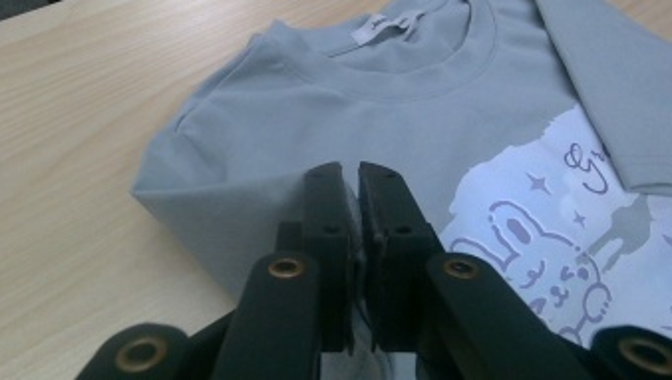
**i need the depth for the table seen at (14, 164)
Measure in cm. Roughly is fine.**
20

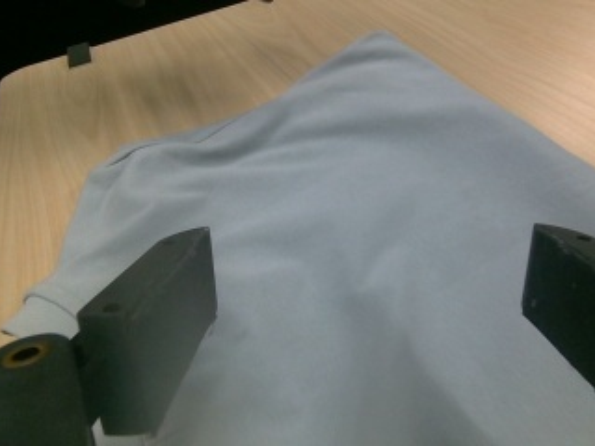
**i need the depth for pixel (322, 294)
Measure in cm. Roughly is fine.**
19

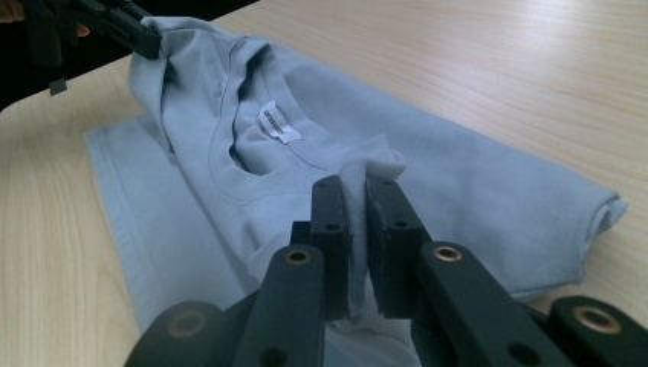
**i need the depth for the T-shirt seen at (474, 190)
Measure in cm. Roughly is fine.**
19

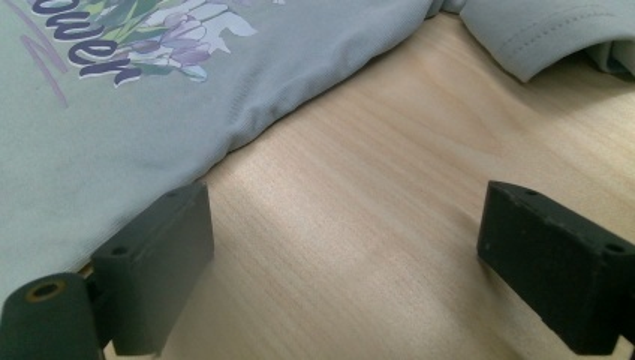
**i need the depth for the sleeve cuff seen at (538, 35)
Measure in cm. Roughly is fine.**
12

